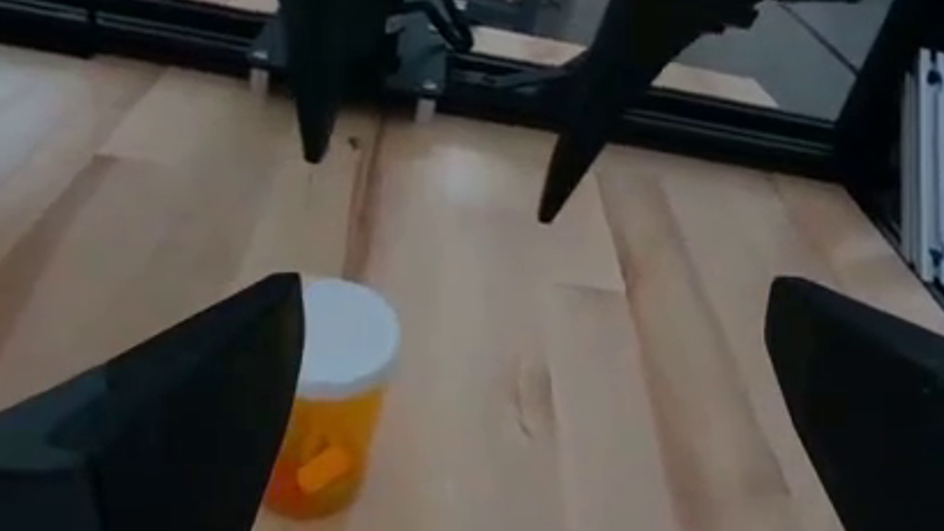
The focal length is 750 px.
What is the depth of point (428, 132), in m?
0.48
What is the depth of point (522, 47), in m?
0.62
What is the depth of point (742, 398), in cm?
32.9
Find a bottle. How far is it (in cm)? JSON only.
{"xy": [321, 425], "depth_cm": 21.5}
